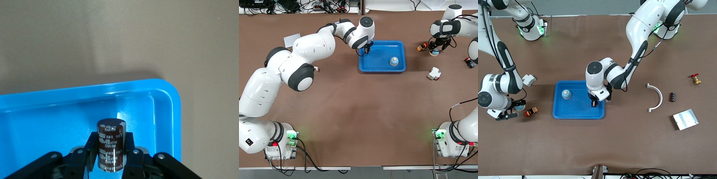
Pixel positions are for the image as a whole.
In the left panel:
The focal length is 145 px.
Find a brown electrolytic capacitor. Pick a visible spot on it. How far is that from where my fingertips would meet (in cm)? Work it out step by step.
Where the fingertips would meet: at (111, 145), depth ≈ 16.4 cm
Brown electrolytic capacitor: at (110, 144), depth ≈ 13.3 cm
Ahead = object depth - fingertip depth = 13.3 - 16.4 = -3.1 cm
Right of the fingertips ≈ 0.1 cm
Down from the fingertips ≈ -1.3 cm
Straight-line distance = √(ahead² + right² + down²) = √((-3.1)² + 0.1² + (-1.3)²) = 3.4 cm
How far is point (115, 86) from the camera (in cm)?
16.1
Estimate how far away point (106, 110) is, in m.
0.20
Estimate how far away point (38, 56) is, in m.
0.17
